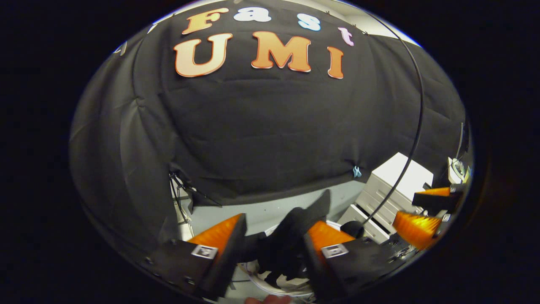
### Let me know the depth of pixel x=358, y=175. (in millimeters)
about 1054 millimeters

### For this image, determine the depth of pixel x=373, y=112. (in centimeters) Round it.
about 71 centimeters

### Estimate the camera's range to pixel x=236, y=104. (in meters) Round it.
about 0.58 meters

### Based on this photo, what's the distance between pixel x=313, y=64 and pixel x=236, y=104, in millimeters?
about 482 millimeters

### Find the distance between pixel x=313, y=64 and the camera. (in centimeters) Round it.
about 54 centimeters

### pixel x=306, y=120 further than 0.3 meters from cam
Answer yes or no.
yes

